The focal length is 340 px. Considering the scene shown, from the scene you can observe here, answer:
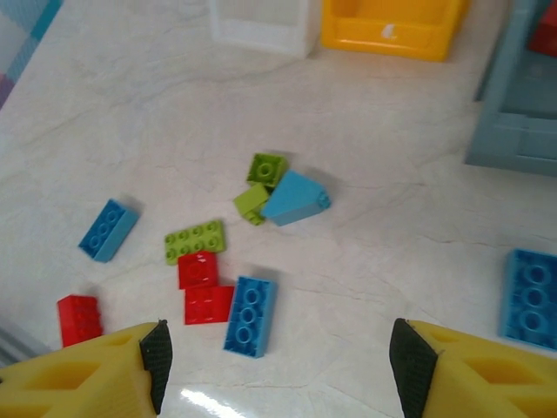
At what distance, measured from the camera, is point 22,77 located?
0.544 m

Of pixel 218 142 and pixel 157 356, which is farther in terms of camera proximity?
pixel 218 142

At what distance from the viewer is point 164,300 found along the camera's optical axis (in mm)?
343

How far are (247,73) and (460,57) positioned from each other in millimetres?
224

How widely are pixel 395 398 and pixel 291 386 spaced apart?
81 millimetres

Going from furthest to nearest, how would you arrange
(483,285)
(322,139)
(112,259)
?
(112,259) → (322,139) → (483,285)

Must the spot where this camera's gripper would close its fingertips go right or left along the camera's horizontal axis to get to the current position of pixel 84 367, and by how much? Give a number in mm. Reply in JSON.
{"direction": "left", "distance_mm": 40}

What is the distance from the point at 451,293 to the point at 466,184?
3.65 inches

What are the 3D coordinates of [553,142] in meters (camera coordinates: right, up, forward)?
(0.187, 0.045, 0.227)

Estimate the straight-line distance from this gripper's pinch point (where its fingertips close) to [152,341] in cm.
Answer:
3.3

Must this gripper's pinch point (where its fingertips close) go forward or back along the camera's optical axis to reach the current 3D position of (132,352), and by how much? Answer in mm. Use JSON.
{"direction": "back", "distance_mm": 20}

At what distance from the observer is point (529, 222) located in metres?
0.265

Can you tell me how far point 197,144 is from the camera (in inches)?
15.38

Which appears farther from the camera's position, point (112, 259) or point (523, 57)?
point (112, 259)

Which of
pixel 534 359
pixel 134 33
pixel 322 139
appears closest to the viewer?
pixel 534 359

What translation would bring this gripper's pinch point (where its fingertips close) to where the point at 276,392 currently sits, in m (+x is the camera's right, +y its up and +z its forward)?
(0.000, -0.117, 0.192)

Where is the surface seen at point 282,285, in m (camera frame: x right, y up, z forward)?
(0.007, -0.068, 0.311)

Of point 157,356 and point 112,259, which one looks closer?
point 157,356

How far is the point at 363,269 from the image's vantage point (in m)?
0.293

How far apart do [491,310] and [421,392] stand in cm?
22.6

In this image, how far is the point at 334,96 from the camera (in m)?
0.354

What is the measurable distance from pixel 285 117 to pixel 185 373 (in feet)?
0.890

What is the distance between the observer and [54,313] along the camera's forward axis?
15.00 inches

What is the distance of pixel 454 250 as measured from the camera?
27.6cm

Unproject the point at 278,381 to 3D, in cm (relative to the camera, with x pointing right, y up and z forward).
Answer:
(0.3, -14.5, 28.7)

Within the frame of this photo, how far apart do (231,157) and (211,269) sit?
0.125 metres

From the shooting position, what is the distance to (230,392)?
0.296 meters
